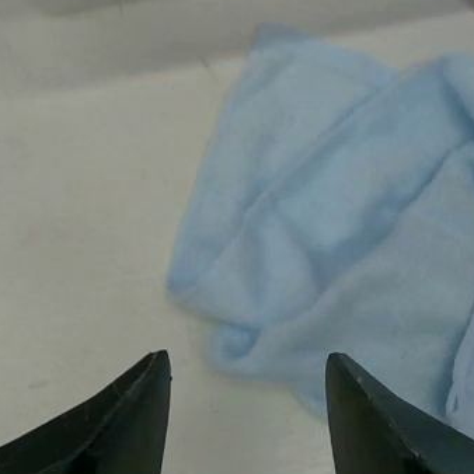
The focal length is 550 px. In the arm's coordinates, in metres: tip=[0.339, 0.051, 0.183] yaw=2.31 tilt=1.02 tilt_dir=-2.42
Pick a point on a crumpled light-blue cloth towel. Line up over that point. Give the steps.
Crumpled light-blue cloth towel: pixel (424, 278)
Going straight down, the gripper lands at: (244, 371)
Offset right in the image ≈ 0.088 m
Offset up in the image ≈ 0.044 m
Image right, in the arm's axes = (cos(yaw), sin(yaw)) = (cos(2.31), sin(2.31)) = (-0.674, 0.739)
Image up, in the arm's axes = (-sin(yaw), cos(yaw)) = (-0.739, -0.674)
Move = offset right * image right + offset up * image up = 0.088 * (-0.674, 0.739) + 0.044 * (-0.739, -0.674) = (-0.092, 0.035) m
Goal = tip + move = (0.339, 0.051) + (-0.092, 0.035) = (0.247, 0.086) m
Distance to move = sqrt((-0.092)^2 + 0.035^2) = 0.098 m
Already lined up (within 0.02 m)? 0.098 >= 0.02, so no
